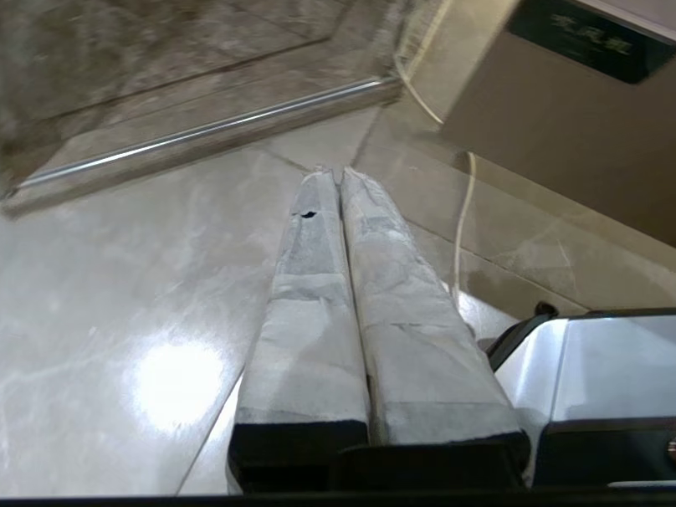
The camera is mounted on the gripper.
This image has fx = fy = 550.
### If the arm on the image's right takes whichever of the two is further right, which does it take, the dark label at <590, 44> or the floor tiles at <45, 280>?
the dark label

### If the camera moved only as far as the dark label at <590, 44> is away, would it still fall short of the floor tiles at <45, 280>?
yes

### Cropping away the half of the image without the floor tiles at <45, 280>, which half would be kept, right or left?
left

